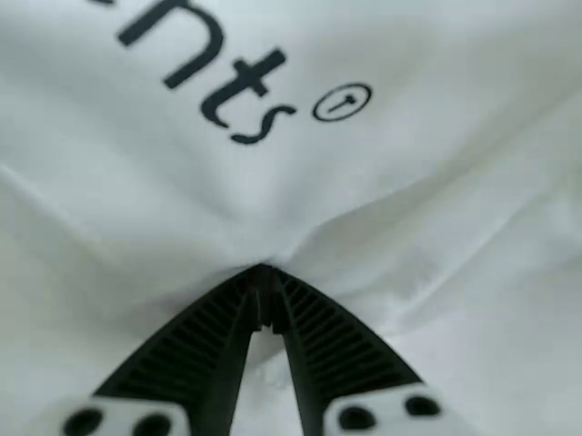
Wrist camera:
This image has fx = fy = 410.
If I'm looking through this camera, how far away is the spot at (76, 111) (cm)? Round it. 12
distance camera the white shirt at (391, 173)
(Unit: cm) Round it. 14
If you measured straight from the white shirt at (391, 173) to the spot at (366, 36) with a ruler, what would you get (cm)? Round it. 5
What's the depth to the spot at (35, 373) (cm)? Round it. 14
depth from camera for the spot at (366, 36)
(Unit: cm) Round it. 12
Measure how far the spot at (170, 239) and the spot at (35, 373) are from each other. (Unit: cm) Round it. 6
